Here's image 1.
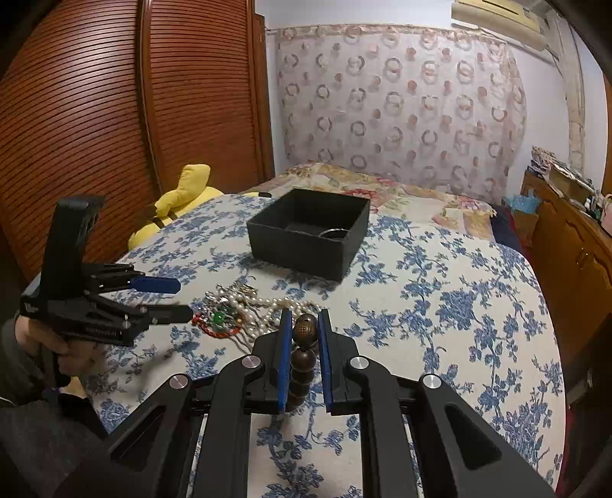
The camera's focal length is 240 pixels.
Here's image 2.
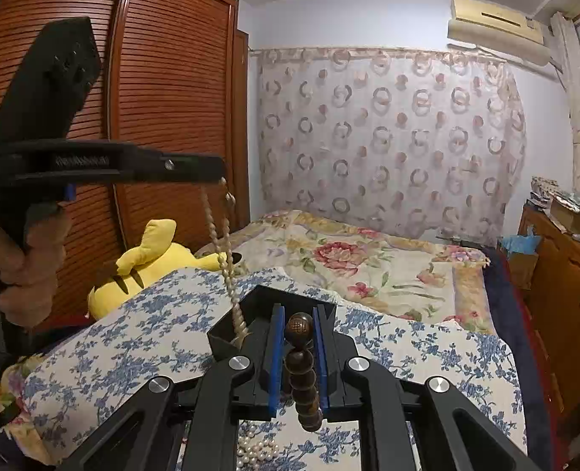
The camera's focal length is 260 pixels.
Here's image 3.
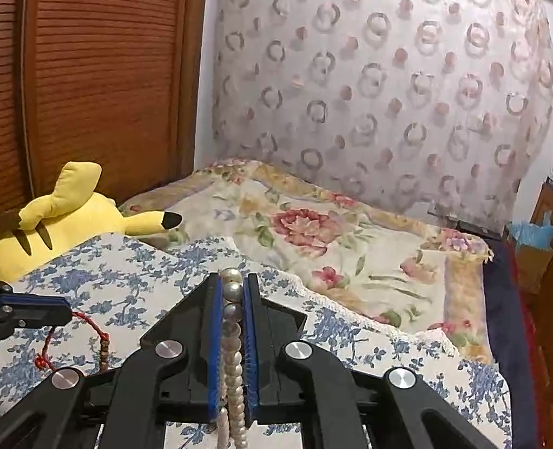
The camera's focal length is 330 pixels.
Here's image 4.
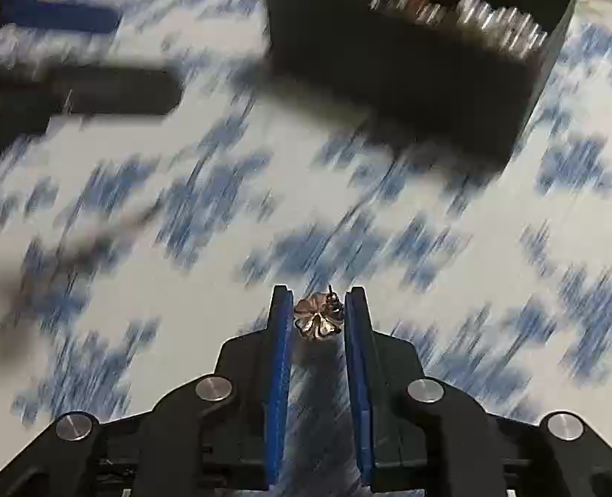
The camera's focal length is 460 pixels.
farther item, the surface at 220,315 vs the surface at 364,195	The surface at 364,195.
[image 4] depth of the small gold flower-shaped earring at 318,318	13.7 cm.
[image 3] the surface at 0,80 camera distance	60.1 cm.
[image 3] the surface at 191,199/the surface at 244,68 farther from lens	The surface at 244,68.
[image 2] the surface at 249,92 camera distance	214.9 cm.
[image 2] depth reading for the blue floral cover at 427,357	30.7 cm.
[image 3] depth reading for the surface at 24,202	81.4 cm.
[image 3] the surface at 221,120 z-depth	233.9 cm.
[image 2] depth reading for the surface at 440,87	152.3 cm.
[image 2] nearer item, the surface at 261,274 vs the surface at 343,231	The surface at 261,274.
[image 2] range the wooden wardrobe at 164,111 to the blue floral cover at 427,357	119.1 cm.
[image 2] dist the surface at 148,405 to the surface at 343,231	146.9 cm.
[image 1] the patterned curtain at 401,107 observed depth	158.2 cm.
